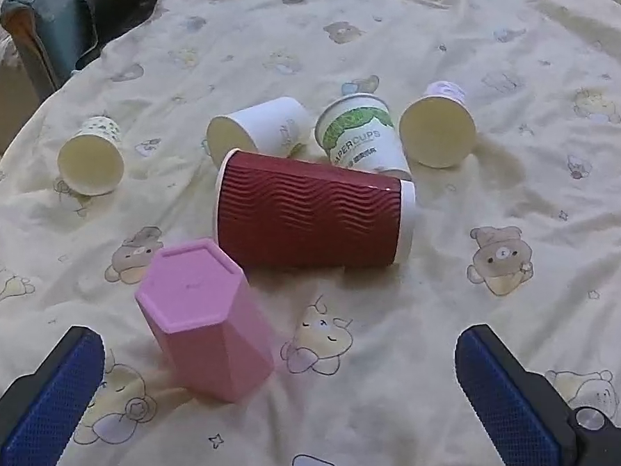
Subtracting the camera distance of the pink hexagonal cup near (205, 318) from that of the ribbed red cup near (282, 211), is the result positive or negative?
Answer:
positive
Would it be accurate to say the pink hexagonal cup near (205, 318) is farther from the camera than the ribbed red cup near (282, 211)?
Answer:
no
If you faced the camera, which of your ears, left or right, would be nearer to the pink hexagonal cup near (205, 318)?
Answer:
right
